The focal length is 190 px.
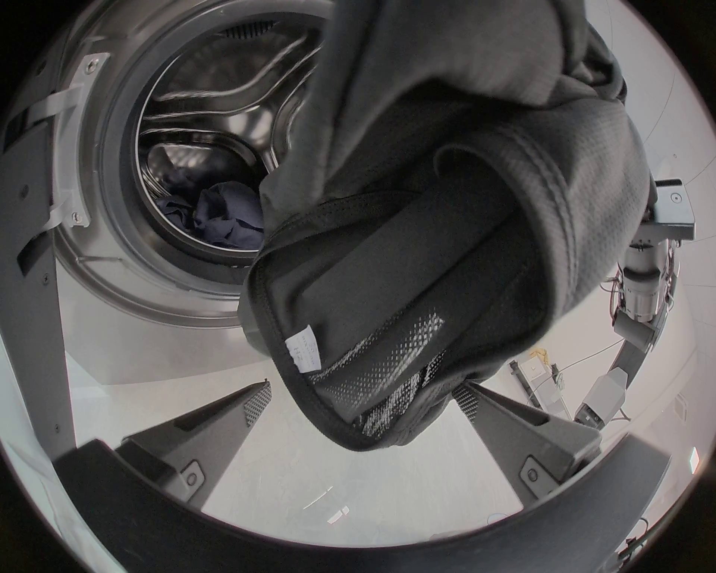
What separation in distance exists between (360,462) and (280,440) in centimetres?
23.7

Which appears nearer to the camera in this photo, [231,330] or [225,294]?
[225,294]

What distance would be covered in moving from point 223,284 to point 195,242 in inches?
2.86

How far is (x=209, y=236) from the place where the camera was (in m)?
0.234

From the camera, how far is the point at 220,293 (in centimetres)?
21.2

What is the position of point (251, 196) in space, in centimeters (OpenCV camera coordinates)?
(-19.9, -16.8, 31.7)

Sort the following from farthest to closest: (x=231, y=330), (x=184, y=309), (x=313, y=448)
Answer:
(x=313, y=448) → (x=231, y=330) → (x=184, y=309)

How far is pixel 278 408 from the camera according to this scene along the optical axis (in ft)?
1.359

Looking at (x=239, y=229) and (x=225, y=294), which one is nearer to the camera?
(x=225, y=294)

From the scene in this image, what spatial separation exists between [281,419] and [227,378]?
16.4 cm

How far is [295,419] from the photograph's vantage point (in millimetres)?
420

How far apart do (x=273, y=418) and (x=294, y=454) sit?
10.0 centimetres

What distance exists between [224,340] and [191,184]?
13.28 inches

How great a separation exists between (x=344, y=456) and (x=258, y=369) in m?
0.329

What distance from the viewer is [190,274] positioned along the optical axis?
0.171 m

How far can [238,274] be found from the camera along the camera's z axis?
243 millimetres

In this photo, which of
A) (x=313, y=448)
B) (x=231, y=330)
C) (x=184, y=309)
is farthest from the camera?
(x=313, y=448)

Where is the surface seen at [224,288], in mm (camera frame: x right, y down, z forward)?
(-166, 3, 213)

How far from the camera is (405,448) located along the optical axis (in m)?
0.526

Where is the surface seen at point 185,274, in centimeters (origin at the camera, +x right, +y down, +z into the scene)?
(-18.5, -1.3, 16.6)

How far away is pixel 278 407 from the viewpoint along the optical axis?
41.9cm

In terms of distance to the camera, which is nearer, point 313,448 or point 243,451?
point 243,451

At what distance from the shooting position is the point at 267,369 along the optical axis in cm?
46.7
